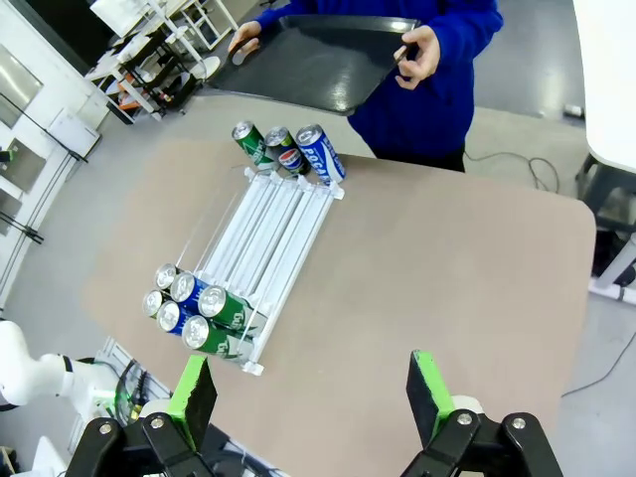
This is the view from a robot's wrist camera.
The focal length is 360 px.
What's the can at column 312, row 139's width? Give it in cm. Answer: 4.9 cm
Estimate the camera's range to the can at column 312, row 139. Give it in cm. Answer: 61.6 cm
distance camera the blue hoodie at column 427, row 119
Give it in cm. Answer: 79.0 cm
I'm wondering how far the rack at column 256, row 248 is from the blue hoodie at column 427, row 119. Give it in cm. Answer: 49.1 cm
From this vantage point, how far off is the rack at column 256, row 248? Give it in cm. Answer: 71.5 cm
